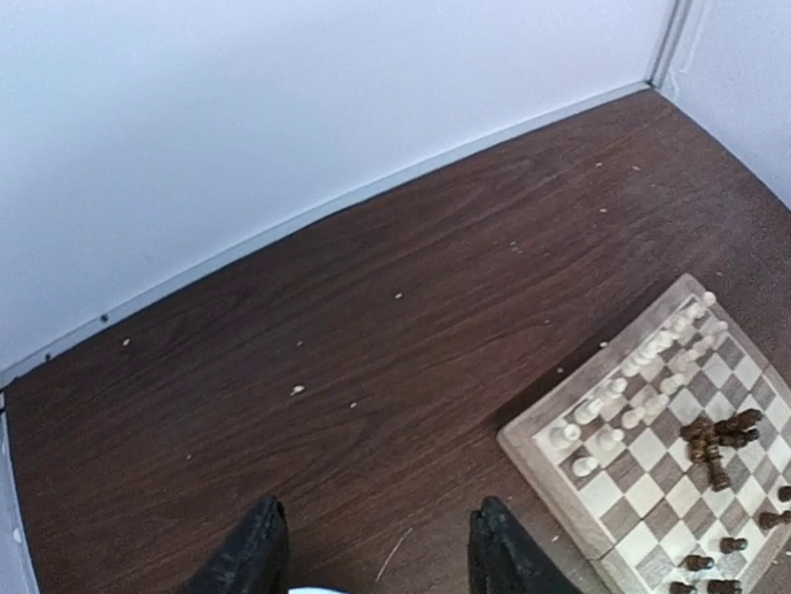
Given the wrist camera frame, should the end effector be moved up or down to point directly at the chequered tan-framed wooden board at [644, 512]? Use a full sentence.

In the gripper's camera frame, the direction toward the chequered tan-framed wooden board is down.

how far ahead of the gripper tips is the dark pawn at [729, 546] along its axis
Use a full sentence.

Measured along the approach axis, the fingertips are short of the dark pawn at [729, 546] by 8.9 centimeters.

If the gripper moves 7 centimeters in the direction it points, is it still short of the chequered tan-framed wooden board, or not?

Yes.

Move the end effector until it points at the dark pawn at [729, 546] — how far in each direction, sideways and vertical? Use a full sentence.

Aiming the tool tip at the dark pawn at [729, 546] without moving forward requires 31.4 centimeters right and 23.6 centimeters down.

Before grasping the chequered tan-framed wooden board, should you move the gripper right?

Yes.

